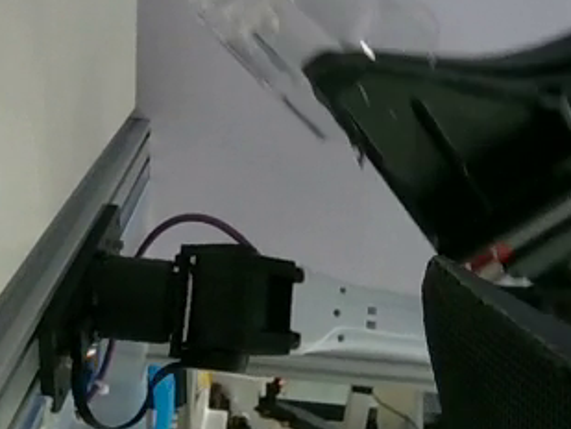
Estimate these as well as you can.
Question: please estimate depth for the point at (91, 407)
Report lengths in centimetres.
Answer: Approx. 59.2 cm

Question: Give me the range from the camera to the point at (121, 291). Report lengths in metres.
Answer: Approx. 0.512 m

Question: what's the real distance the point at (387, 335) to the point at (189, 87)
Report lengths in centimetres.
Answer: Approx. 36.9 cm

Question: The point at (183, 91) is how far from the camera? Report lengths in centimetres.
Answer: Approx. 78.4 cm

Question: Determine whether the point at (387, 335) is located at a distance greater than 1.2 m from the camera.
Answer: No

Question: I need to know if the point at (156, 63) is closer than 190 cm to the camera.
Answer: Yes

